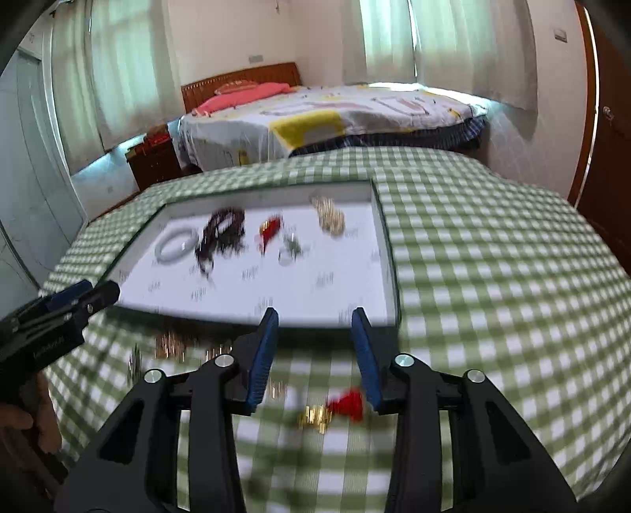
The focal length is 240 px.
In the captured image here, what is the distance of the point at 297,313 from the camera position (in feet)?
0.645

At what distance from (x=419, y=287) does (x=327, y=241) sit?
0.356 ft

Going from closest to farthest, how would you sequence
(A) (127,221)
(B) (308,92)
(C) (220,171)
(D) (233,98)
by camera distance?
(A) (127,221) → (C) (220,171) → (B) (308,92) → (D) (233,98)

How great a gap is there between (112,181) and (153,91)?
38.88 inches

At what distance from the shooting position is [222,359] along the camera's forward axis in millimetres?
76

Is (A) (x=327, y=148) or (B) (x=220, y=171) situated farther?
(A) (x=327, y=148)

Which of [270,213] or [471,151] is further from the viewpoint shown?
[471,151]

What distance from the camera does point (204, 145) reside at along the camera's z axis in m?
1.163

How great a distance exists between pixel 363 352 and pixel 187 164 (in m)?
2.545

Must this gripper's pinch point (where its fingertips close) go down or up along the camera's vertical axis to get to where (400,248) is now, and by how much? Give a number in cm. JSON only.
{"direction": "up", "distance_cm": 4.3}

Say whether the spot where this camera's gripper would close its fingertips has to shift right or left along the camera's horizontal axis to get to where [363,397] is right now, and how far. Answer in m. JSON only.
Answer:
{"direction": "right", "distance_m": 0.030}

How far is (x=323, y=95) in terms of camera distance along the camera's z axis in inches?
44.81

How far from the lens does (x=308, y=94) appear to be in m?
1.412

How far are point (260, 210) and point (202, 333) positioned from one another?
200 millimetres

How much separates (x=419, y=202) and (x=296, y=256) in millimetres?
185

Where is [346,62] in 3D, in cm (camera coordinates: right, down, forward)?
(27.5, -171.2, 166.4)

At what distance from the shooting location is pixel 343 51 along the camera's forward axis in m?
1.594

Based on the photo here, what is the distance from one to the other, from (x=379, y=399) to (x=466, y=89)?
1707 millimetres

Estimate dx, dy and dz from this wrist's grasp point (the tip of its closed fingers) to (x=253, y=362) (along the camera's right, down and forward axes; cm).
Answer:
(-2.4, 0.2, -4.9)

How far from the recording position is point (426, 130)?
85.2 cm

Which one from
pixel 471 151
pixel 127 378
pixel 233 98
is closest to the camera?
pixel 127 378

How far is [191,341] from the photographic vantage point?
0.183m

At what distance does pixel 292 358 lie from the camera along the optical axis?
16.7 cm

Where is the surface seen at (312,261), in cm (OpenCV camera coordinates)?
(-0.3, 0.6, 24.1)

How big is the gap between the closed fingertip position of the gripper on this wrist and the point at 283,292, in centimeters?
9.2

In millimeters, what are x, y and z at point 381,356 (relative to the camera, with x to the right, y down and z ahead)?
(25, 38, 83)

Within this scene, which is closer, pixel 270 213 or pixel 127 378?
pixel 127 378
